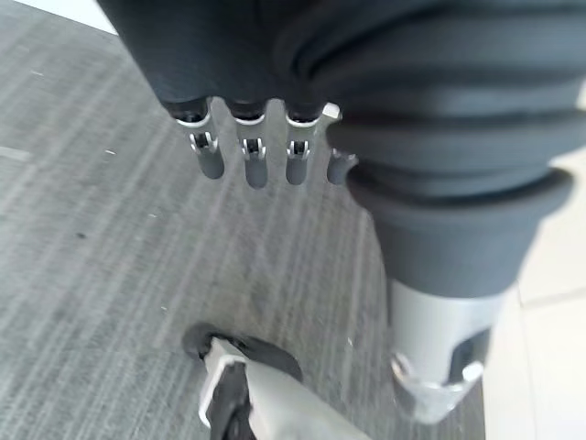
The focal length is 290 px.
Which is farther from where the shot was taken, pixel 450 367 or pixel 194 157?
pixel 194 157

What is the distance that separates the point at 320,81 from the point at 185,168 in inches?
22.19

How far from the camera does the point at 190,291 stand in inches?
18.12

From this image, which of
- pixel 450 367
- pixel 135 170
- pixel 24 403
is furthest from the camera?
pixel 135 170

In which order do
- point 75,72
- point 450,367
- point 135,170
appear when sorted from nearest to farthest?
1. point 450,367
2. point 135,170
3. point 75,72

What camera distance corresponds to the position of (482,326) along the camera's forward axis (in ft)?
0.199

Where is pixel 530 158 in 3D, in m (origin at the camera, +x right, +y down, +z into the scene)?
(0.032, -0.011, 0.039)

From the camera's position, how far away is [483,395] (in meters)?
0.489

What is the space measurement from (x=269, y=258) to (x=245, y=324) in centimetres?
11.9

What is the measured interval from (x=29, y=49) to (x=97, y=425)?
74.8cm

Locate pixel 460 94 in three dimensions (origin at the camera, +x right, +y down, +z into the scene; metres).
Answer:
(0.021, -0.019, 0.037)

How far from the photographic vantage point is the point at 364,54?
0.041 m

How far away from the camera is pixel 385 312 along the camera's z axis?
51.6cm

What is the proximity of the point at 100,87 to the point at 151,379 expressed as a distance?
1.913ft

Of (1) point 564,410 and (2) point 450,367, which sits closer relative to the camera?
(2) point 450,367

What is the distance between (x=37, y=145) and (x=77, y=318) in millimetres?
332

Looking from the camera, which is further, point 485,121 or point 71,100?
point 71,100

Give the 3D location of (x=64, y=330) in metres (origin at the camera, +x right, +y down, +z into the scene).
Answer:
(-0.330, 0.132, 0.402)

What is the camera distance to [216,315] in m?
0.453

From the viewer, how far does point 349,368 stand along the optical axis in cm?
46.1

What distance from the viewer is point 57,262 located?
43.6 centimetres

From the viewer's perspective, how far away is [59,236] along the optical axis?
1.482 feet

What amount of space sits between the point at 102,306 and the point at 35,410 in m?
0.143
